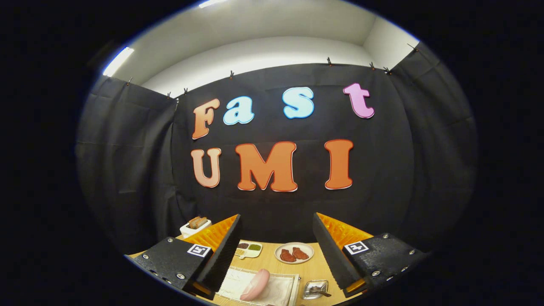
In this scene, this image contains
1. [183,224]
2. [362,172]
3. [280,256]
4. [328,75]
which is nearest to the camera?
[280,256]

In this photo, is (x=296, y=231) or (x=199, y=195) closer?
(x=296, y=231)

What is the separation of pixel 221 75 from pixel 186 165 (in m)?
1.009

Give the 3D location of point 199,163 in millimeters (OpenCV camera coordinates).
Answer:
(-538, 45, 883)

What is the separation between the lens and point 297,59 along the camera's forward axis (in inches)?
35.35

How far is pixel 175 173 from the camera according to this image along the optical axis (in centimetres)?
94.1

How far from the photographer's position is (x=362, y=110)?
2.214 ft

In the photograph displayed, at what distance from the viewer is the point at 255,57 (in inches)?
39.33

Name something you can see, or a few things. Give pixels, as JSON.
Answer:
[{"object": "pink plate", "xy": [255, 285]}]

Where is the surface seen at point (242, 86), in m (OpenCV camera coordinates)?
(-0.247, -0.610, 0.876)

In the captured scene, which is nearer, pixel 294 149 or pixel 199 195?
pixel 294 149

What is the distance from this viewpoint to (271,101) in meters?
0.805

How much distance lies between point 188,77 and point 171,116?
748 millimetres

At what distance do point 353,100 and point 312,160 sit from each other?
1.672 feet

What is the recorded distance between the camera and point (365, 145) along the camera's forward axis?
2.162ft

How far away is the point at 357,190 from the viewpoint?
0.650m

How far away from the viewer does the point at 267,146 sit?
0.784 metres

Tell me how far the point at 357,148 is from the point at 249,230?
2.813 ft
